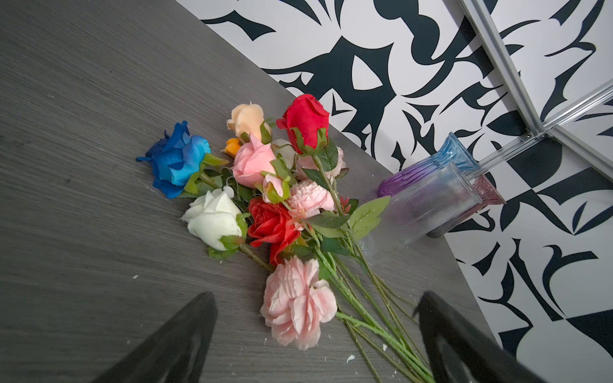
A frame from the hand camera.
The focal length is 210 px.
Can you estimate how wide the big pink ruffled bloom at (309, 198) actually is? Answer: 4.9 centimeters
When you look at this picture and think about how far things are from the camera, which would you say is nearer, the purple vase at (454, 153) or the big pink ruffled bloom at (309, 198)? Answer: The big pink ruffled bloom
